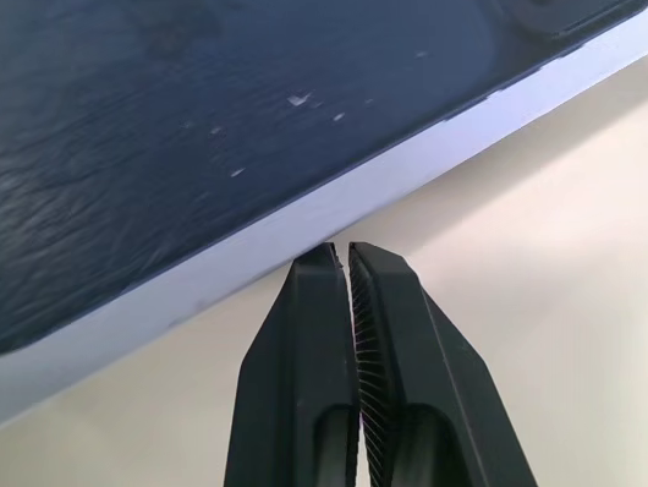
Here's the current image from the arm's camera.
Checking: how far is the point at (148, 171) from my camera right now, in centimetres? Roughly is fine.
about 8 cm
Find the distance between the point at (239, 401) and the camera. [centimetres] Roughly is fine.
about 6 cm
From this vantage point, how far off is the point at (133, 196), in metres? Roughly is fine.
about 0.08 m
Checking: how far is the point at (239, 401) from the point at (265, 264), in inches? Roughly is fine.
about 1 in
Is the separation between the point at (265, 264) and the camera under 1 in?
nope
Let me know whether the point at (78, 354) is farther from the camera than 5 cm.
yep
